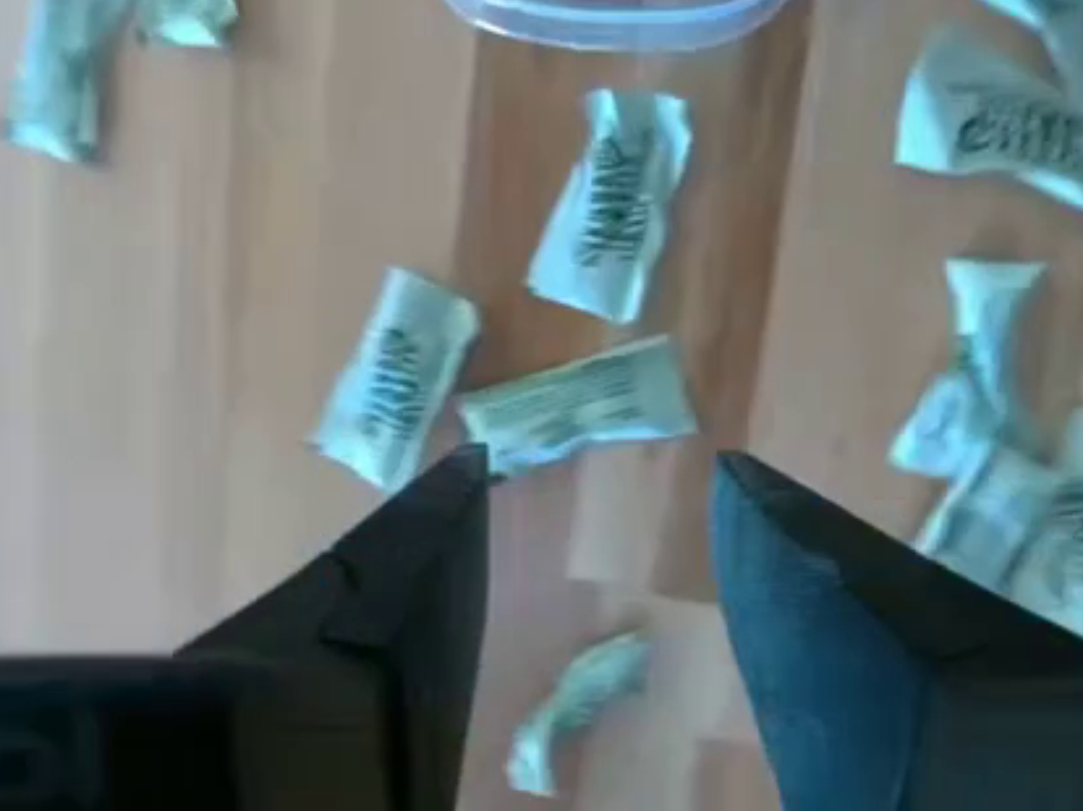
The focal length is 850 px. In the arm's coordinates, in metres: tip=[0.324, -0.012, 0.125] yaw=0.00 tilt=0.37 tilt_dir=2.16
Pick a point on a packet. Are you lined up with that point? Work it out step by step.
Packet: at (582, 401)
Where the gripper would land: (670, 399)
Offset right in the image ≈ -0.024 m
Offset up in the image ≈ -0.001 m
Image right, in the arm's axes = (cos(yaw), sin(yaw)) = (cos(0.00), sin(0.00)) = (1.000, 0.000)
Image up, in the arm's axes = (-sin(yaw), cos(yaw)) = (0.000, 1.000)
Move = offset right * image right + offset up * image up = -0.024 * (1.000, 0.000) + (-0.001) * (0.000, 1.000) = (-0.024, -0.001) m
New position = tip + move = (0.324, -0.012) + (-0.024, -0.001) = (0.300, -0.013) m
Length of the move = sqrt((-0.024)^2 + (-0.001)^2) = 0.024 m
Lined up (within 0.02 m)? 0.024 >= 0.02, so no
